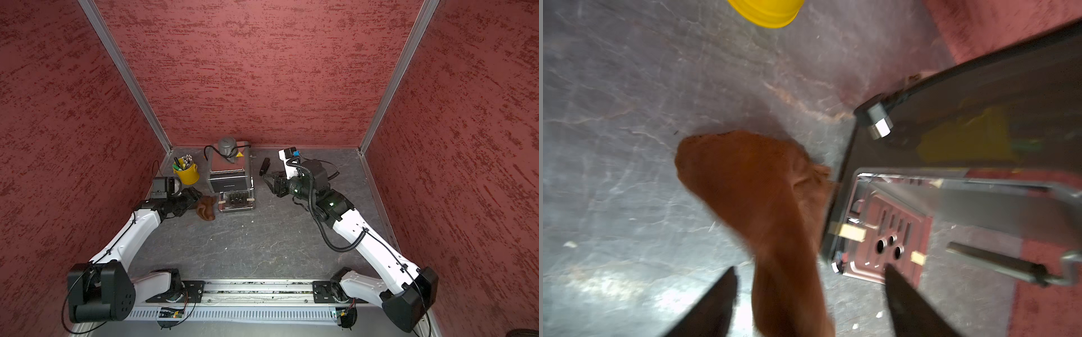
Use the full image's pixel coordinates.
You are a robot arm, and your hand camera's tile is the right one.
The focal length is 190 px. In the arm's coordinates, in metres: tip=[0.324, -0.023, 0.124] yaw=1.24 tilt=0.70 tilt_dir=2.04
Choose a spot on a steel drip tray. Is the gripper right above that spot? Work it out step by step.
Steel drip tray: at (887, 247)
Spot straight below the gripper: (754, 222)
Offset right in the image: about 0.156 m
Offset up in the image: about -0.044 m
Image right, in the arm's axes = (cos(yaw), sin(yaw)) = (cos(1.24), sin(1.24)) = (0.325, 0.946)
Image up, in the arm's axes = (-sin(yaw), cos(yaw)) = (-0.946, 0.325)
Move = offset right * image right + offset up * image up = 0.156 * (0.325, 0.946) + (-0.044) * (-0.946, 0.325) = (0.092, 0.133) m
Goal = tip + move = (0.324, -0.023) + (0.092, 0.133) = (0.416, 0.110) m
Length of the move = sqrt(0.092^2 + 0.133^2) = 0.162 m
Lined up (within 0.02 m)? 0.162 >= 0.02, so no
